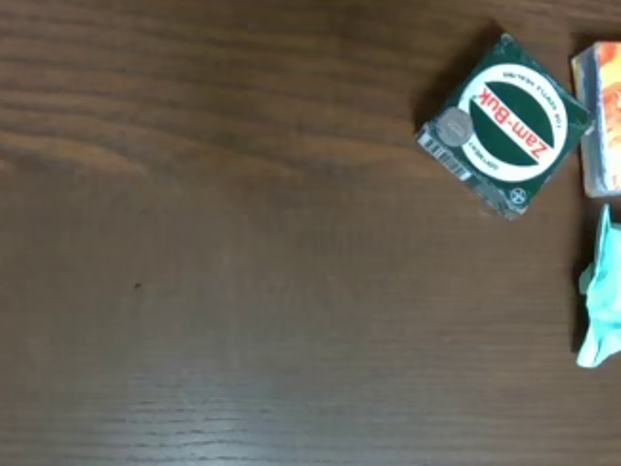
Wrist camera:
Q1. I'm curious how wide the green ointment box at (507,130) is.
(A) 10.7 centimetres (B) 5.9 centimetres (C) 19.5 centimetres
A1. B

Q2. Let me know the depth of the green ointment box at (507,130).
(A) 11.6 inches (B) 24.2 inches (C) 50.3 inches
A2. A

